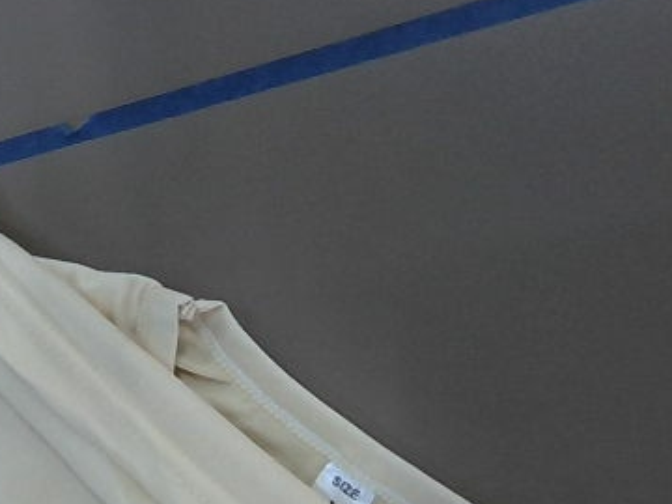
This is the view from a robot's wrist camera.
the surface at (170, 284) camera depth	32 cm
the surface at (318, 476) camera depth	30 cm
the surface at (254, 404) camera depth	31 cm
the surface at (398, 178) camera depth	31 cm
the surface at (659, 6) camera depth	29 cm
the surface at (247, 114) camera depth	32 cm
